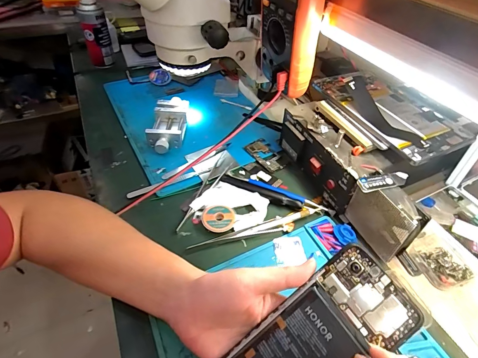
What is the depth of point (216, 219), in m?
0.389
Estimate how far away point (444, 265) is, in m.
0.366
